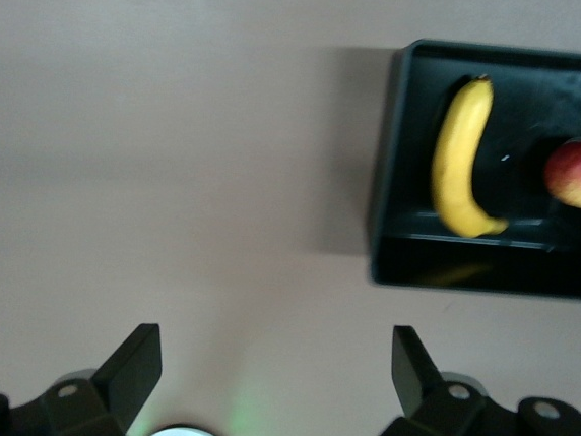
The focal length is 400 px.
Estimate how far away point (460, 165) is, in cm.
42.0
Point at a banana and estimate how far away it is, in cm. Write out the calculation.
Location: (461, 213)
Endpoints: (457, 93), (472, 237)
Size in pixels = sqrt((472 - 457)**2 + (237 - 93)**2) = 145 px
True size ~ 17.0 cm
Depth = focal length * true size / size in pixels = 400 * 17.0 / 145 = 46.9 cm
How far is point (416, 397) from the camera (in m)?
0.118
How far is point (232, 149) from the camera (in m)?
0.465
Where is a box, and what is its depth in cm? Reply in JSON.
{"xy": [558, 249], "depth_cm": 50.2}
